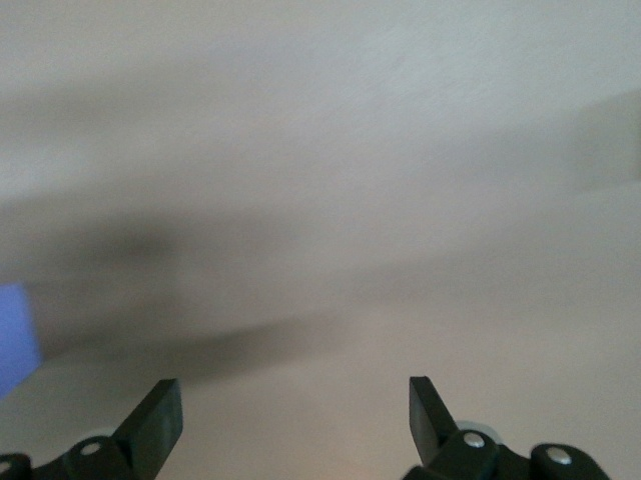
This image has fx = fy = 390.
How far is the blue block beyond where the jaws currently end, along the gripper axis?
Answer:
0.088 metres
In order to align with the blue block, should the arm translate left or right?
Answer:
Left
